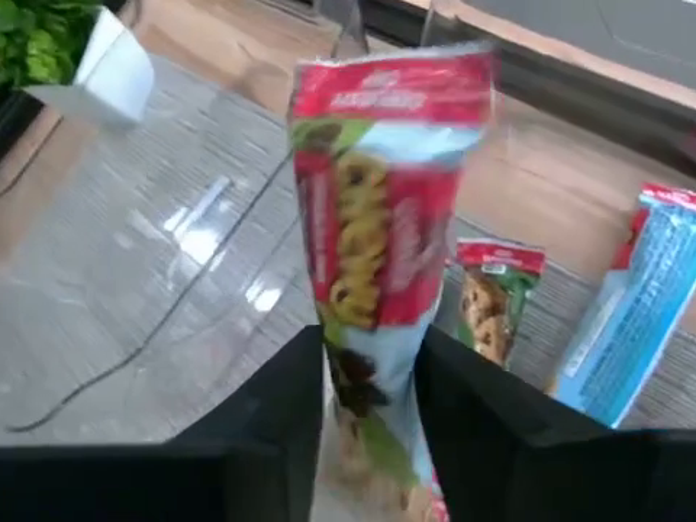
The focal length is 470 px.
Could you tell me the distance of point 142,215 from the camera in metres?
0.361

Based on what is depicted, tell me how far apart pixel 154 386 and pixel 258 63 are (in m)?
0.253

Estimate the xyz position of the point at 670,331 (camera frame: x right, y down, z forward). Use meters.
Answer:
(0.136, 0.030, 0.205)

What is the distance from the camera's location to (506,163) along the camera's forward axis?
273 mm

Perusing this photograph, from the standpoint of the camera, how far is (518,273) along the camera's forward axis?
236mm

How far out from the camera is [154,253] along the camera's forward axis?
0.345m

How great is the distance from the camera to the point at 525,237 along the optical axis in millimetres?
258

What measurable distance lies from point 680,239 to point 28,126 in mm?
537

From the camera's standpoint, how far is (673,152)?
243 mm

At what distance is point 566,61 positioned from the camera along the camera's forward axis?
26.2 centimetres

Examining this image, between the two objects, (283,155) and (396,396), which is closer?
(396,396)

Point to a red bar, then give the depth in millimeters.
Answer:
(377, 261), 74 millimeters

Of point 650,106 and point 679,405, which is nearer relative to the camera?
point 679,405

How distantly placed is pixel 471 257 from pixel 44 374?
33.0 cm

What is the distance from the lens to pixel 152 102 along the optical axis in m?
0.395

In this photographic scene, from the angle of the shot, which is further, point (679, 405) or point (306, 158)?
point (679, 405)

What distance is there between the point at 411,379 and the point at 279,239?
23.0 centimetres

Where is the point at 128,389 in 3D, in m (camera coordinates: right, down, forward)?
(-0.153, 0.089, 0.317)
